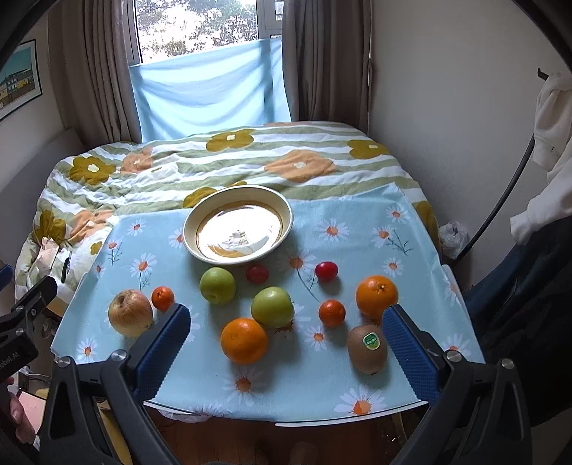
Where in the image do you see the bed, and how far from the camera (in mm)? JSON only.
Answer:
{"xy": [217, 163], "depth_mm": 981}

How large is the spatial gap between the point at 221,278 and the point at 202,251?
107 mm

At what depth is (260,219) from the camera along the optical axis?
1.406 ft

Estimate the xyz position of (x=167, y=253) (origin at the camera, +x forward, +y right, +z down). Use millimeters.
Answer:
(388, -223, 38)

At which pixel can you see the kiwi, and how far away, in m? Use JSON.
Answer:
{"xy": [368, 348], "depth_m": 0.227}

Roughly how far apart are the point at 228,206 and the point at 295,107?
1.248 metres

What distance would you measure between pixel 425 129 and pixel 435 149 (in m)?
0.117

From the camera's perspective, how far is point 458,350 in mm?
212

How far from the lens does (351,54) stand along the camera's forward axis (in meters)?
1.097

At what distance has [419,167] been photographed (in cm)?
96.2

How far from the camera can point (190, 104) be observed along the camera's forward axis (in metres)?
1.345

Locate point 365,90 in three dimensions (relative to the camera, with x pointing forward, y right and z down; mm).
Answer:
(1218, 521, -939)

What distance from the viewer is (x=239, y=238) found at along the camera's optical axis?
15.61 inches

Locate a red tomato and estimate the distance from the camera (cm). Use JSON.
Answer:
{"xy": [257, 274], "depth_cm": 32.6}

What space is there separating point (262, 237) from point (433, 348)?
1.137 ft

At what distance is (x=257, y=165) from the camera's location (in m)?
0.951

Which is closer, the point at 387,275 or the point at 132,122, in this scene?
the point at 387,275

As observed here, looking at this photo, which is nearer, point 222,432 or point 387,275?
point 222,432

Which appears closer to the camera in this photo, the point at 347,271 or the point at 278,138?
the point at 347,271

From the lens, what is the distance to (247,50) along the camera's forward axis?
115.5cm

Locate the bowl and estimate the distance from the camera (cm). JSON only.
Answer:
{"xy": [189, 227], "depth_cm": 39.8}
